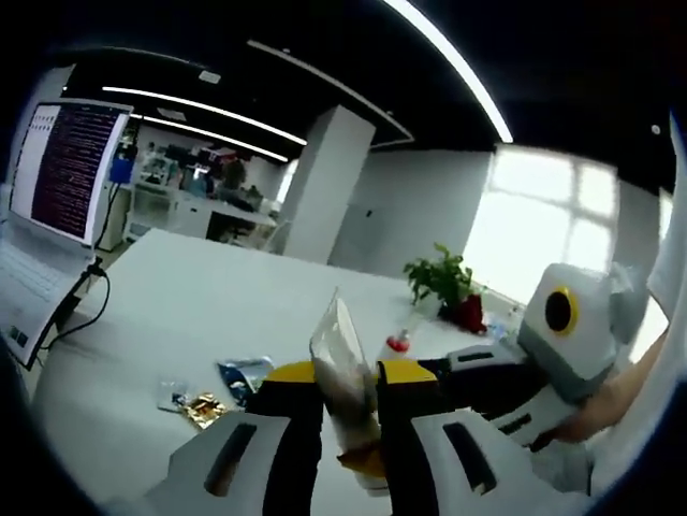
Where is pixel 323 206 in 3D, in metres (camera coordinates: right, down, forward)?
(-0.339, -0.691, 3.111)

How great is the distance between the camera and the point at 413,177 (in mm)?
3244

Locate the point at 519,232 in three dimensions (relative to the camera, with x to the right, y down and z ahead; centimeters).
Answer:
(189.2, -26.4, 199.1)

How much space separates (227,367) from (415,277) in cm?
102.1

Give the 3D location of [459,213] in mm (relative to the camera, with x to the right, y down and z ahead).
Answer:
(1408, -543, 2587)

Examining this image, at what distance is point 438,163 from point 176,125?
21.555 feet

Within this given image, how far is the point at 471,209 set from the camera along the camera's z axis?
246.2 cm

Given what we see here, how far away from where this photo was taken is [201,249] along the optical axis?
2.718 ft

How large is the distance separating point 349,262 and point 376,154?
2106 mm

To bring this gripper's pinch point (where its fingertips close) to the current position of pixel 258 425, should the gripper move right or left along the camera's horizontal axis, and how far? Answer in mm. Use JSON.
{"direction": "left", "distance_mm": 27}

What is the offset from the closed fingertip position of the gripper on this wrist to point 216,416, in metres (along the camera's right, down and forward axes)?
(-0.180, 0.171, 0.093)

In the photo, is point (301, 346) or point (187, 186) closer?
point (301, 346)

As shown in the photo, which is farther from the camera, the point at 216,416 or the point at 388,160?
the point at 388,160

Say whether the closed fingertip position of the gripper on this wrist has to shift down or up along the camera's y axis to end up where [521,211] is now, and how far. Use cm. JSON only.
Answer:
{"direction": "up", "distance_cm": 56.2}

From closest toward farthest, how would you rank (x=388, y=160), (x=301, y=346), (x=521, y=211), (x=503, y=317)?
1. (x=301, y=346)
2. (x=503, y=317)
3. (x=521, y=211)
4. (x=388, y=160)

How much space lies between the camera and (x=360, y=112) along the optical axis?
2940 mm

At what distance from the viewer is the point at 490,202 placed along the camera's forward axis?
2317mm

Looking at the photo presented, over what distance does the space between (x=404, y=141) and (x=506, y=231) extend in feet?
7.442

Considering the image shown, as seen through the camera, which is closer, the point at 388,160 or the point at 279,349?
the point at 279,349

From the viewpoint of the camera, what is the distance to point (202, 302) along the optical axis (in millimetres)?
484

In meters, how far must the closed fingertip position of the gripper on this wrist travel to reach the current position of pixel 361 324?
0.637

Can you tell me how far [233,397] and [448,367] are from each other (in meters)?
0.315

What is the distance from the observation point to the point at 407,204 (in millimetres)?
3246

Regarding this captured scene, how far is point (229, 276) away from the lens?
0.699 meters

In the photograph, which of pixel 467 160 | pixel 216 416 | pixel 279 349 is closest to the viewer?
pixel 216 416

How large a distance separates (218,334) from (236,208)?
279.0 centimetres

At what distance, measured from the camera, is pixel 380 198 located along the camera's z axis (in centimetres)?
368.5
